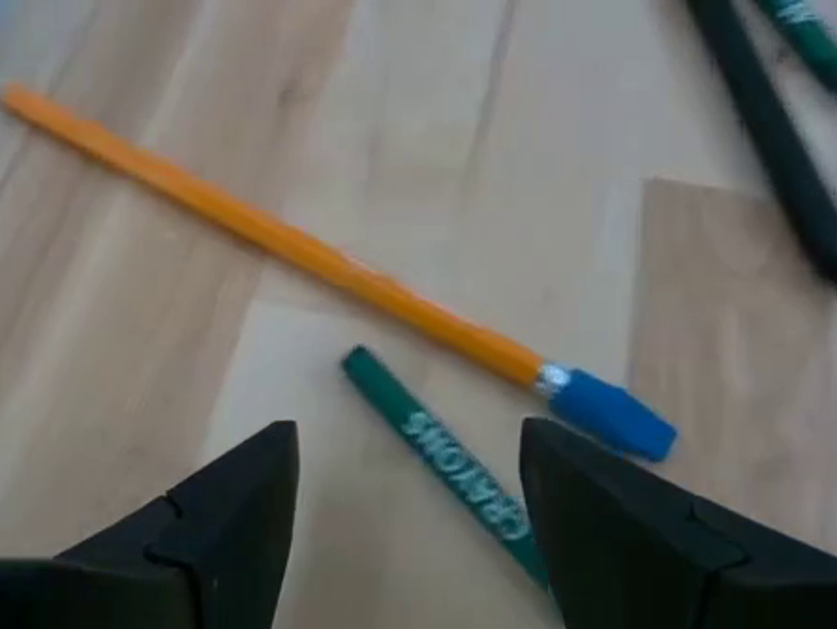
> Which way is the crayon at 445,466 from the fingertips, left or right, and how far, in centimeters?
Right by 0.8 cm
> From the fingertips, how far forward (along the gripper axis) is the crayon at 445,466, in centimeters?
1.1 cm
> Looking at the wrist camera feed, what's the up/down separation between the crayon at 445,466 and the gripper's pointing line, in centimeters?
Down by 1.0 cm
